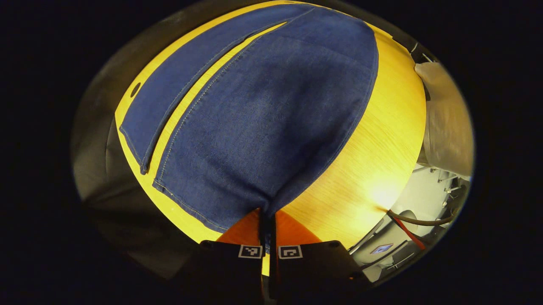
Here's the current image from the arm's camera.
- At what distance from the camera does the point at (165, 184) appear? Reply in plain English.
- Looking through the camera, the point at (165, 184) is about 142 mm away.
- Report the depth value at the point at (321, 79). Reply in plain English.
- As far as I can tell, the point at (321, 79) is 112 mm from the camera.
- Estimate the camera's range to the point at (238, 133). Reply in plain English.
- The point at (238, 133) sits 125 mm from the camera.
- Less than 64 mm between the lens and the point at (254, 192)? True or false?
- False.
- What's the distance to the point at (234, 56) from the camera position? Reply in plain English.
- Along the camera's viewing axis, the point at (234, 56) is 127 mm out.
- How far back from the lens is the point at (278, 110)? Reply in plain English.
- The distance from the camera to the point at (278, 110) is 120 mm.
